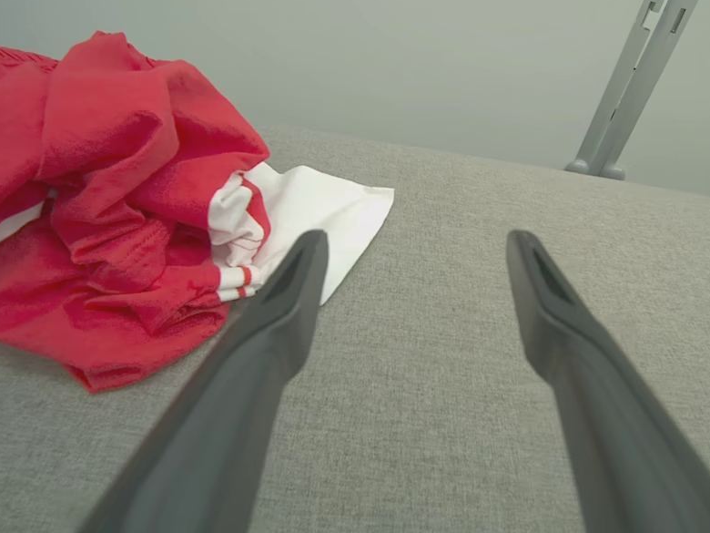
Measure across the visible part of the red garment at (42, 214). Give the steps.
Real size ≈ 12.9 cm
Opposite edges: (38, 353), (47, 59)
Size in pixels = √((47 - 38)² + (353 - 59)²) = 294 px
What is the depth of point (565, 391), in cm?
7.3
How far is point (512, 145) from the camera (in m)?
0.753
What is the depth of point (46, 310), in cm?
18.6
